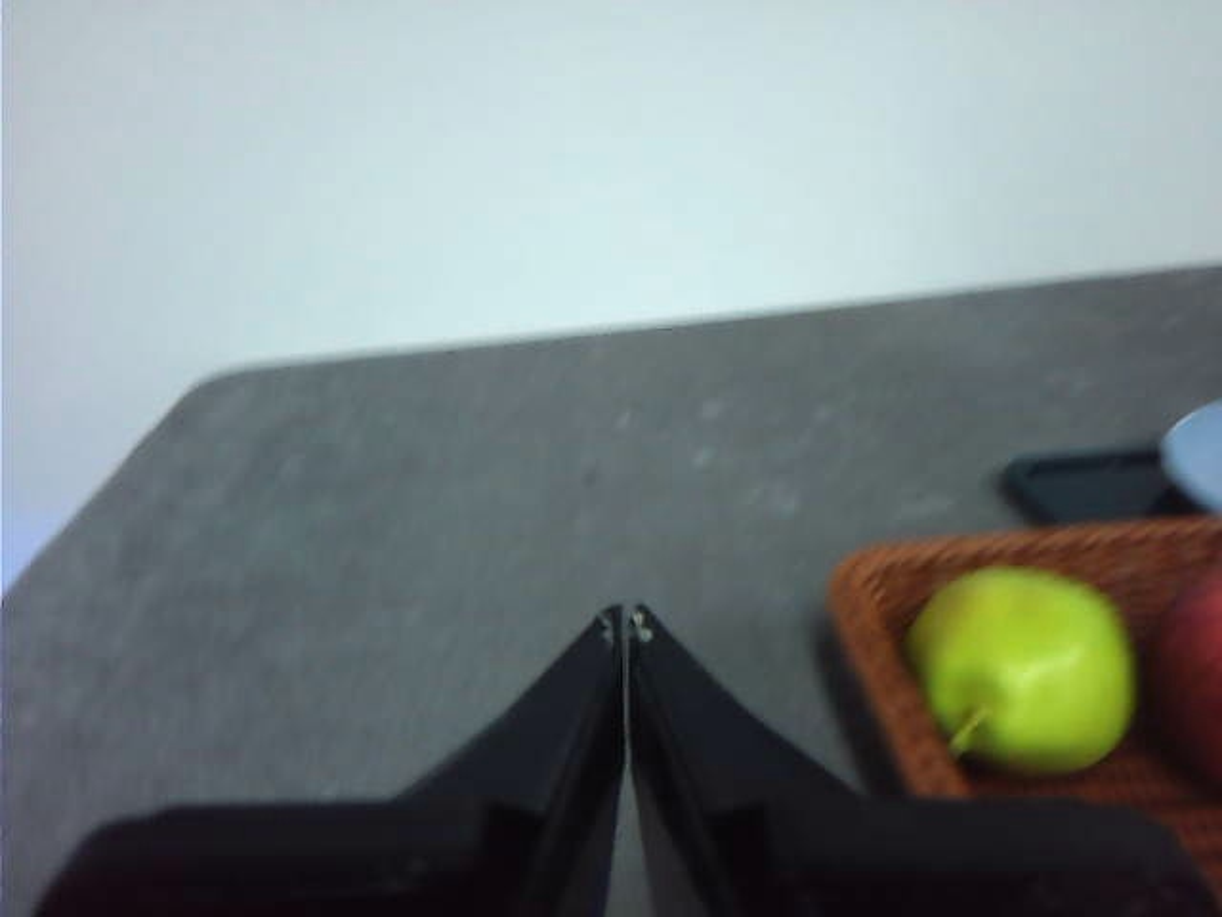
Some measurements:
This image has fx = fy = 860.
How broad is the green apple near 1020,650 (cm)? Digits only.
7.3
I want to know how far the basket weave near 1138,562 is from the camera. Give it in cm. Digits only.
36.5
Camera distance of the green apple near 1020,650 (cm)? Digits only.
28.7
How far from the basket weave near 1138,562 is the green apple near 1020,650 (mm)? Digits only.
117
